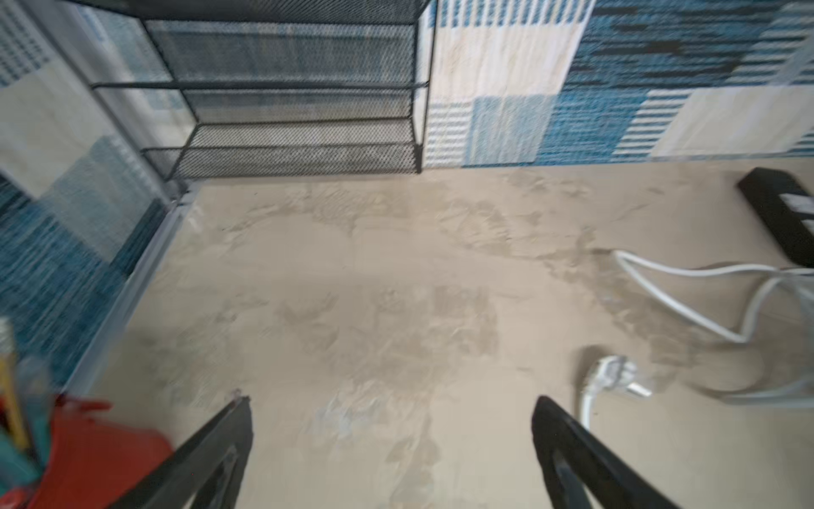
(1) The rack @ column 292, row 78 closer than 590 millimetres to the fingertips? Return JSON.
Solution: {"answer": true}
